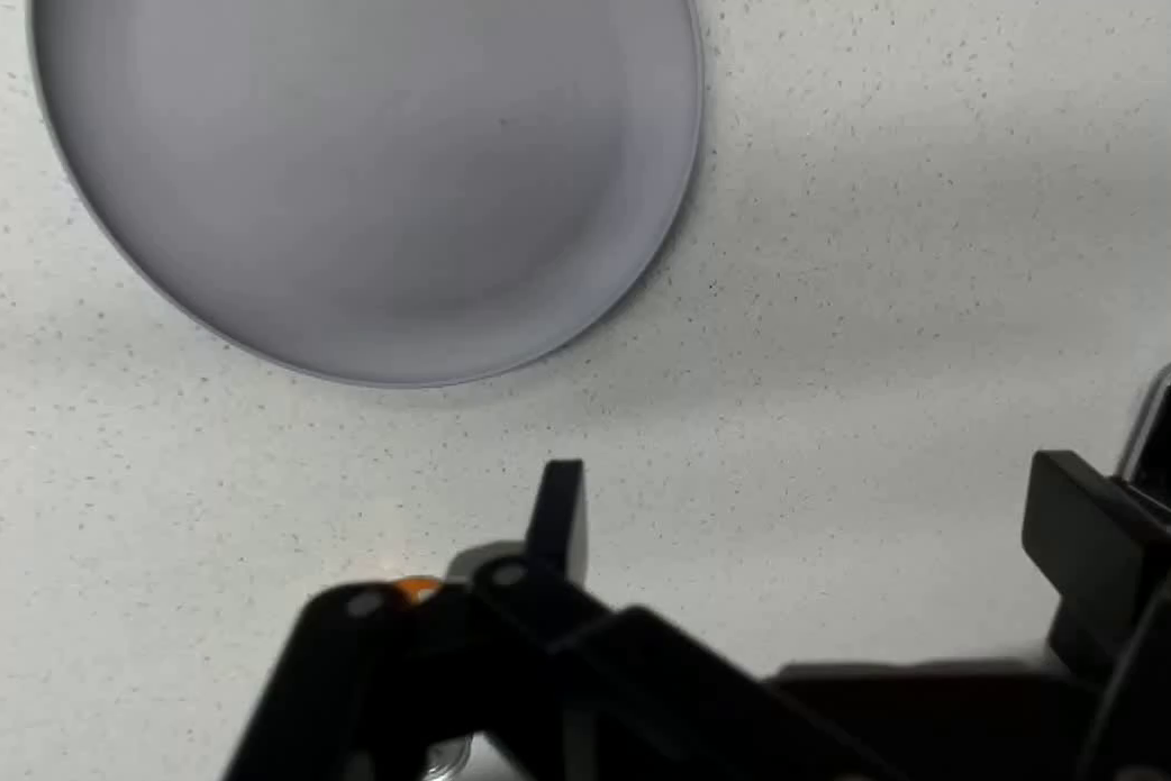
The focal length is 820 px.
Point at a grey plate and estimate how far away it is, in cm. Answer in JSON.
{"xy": [382, 172], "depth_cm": 36.7}
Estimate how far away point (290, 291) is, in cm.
37.8
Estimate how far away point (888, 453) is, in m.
0.528
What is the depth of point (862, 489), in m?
0.537
